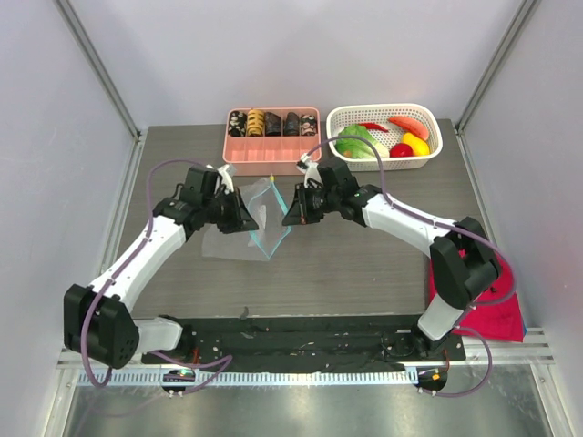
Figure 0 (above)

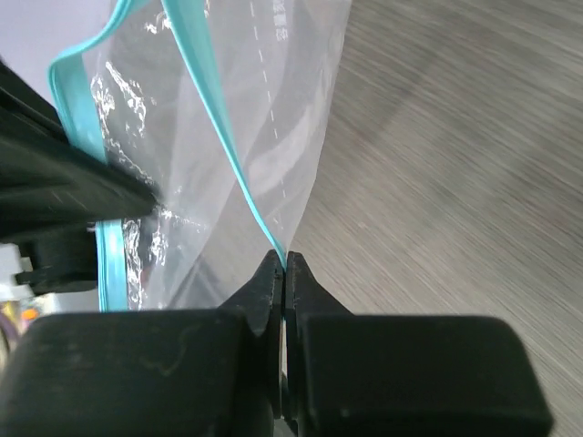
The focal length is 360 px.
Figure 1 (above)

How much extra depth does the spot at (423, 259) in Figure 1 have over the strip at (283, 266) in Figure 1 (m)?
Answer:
The offset in depth of the spot at (423, 259) in Figure 1 relative to the strip at (283, 266) in Figure 1 is 0.122m.
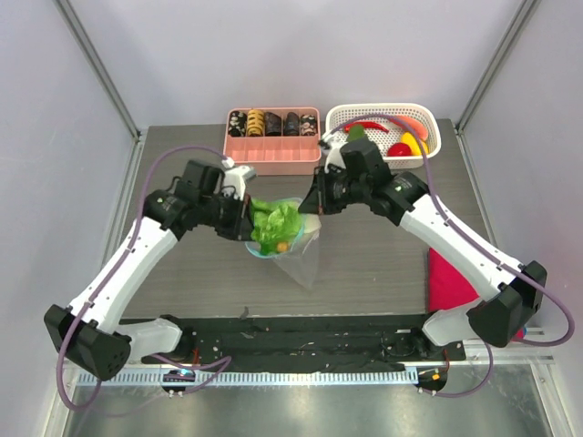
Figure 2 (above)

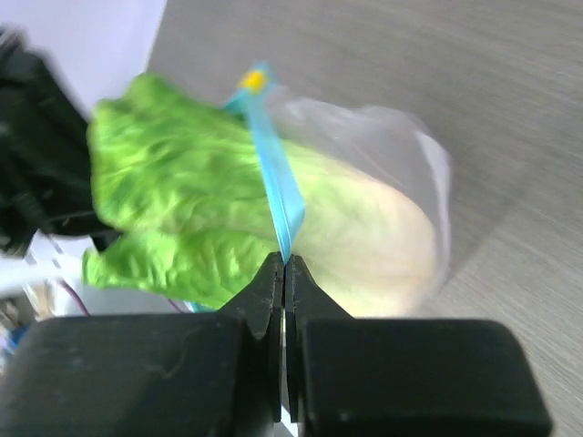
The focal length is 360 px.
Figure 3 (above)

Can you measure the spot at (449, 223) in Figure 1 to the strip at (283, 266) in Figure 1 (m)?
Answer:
A straight line from the spot at (449, 223) in Figure 1 to the strip at (283, 266) in Figure 1 would be 0.152m long.
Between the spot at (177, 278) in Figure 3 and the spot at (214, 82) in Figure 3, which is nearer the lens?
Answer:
Depth-wise, of the spot at (214, 82) in Figure 3 and the spot at (177, 278) in Figure 3, the nearer is the spot at (177, 278) in Figure 3.
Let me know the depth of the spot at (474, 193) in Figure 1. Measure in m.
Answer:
The distance from the camera to the spot at (474, 193) in Figure 1 is 0.220m.
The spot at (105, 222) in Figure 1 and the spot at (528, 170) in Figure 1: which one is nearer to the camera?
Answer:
Of the spot at (528, 170) in Figure 1 and the spot at (105, 222) in Figure 1, the one nearer the lens is the spot at (105, 222) in Figure 1.
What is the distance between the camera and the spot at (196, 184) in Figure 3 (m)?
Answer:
The distance from the camera to the spot at (196, 184) in Figure 3 is 0.171m.
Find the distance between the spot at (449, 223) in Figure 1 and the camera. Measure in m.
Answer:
In camera coordinates, the spot at (449, 223) in Figure 1 has a depth of 0.232m.
